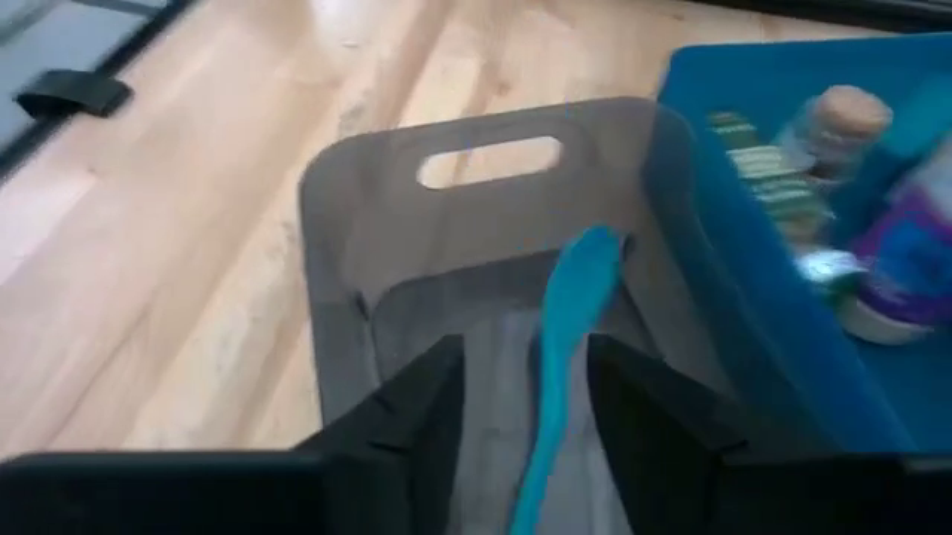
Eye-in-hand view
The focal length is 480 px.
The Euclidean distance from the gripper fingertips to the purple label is 6.7 inches.
